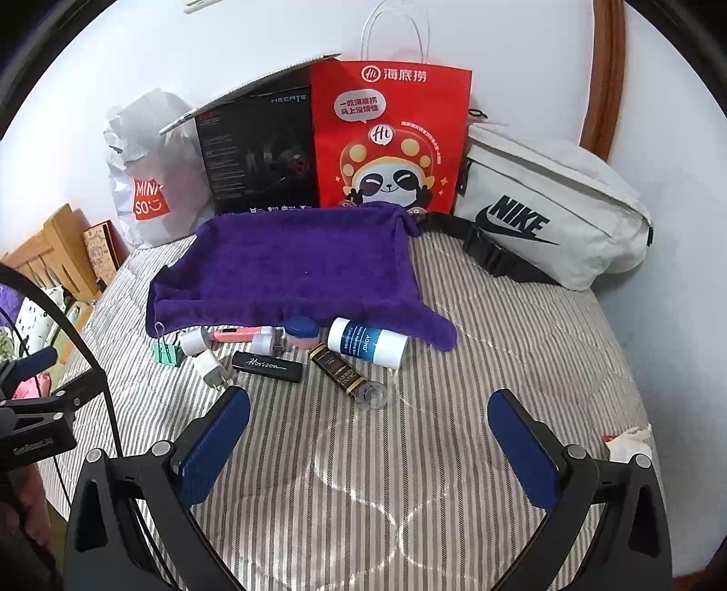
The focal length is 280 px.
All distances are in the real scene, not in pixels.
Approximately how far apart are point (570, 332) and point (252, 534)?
433mm

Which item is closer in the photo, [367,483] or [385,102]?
[367,483]

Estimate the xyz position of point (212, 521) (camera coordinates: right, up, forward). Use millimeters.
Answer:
(-139, -188, 165)

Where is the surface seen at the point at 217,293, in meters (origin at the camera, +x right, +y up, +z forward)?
(-0.209, 0.022, 0.345)

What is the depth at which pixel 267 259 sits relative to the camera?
0.39 metres

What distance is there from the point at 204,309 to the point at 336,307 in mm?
163

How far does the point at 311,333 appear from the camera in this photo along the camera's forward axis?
27.6 cm

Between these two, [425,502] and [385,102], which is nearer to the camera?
[425,502]

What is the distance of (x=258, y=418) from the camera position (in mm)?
240

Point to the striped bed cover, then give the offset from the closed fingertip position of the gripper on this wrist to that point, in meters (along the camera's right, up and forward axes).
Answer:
(409,455), offset (0.034, -0.092, 0.091)

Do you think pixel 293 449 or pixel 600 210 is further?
pixel 600 210

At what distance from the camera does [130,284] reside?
0.37 metres

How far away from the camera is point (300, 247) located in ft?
1.34

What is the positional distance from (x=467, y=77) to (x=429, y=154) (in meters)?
0.14

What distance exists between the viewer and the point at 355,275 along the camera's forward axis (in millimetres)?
366

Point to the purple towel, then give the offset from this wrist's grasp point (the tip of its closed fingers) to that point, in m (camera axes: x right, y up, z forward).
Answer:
[290,267], offset (-0.111, 0.094, 0.247)

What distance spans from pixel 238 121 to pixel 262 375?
1.274ft

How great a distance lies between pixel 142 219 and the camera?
368mm

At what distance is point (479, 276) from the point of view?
0.38 metres
